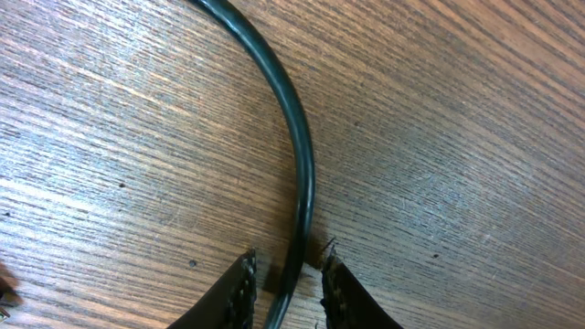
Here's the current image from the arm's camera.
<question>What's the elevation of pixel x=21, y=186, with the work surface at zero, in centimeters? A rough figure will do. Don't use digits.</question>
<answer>Zero centimetres.</answer>
